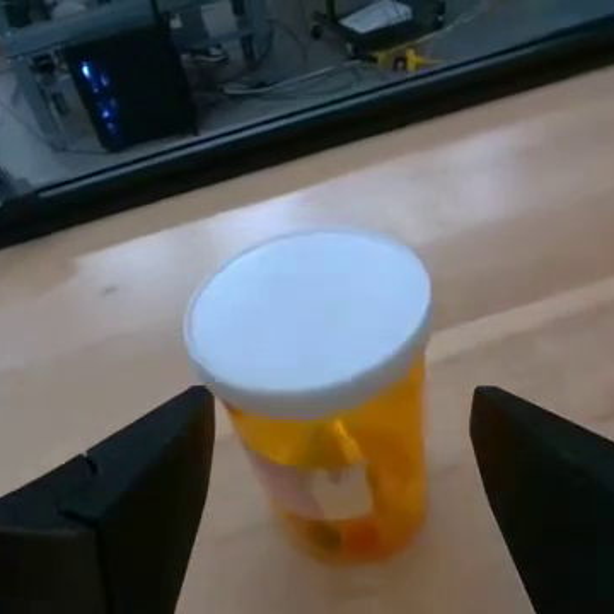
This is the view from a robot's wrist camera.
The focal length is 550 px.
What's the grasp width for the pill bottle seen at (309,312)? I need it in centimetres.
Close to 4 cm.
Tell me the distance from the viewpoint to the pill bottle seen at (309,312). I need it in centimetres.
The pill bottle seen at (309,312) sits about 9 cm away.
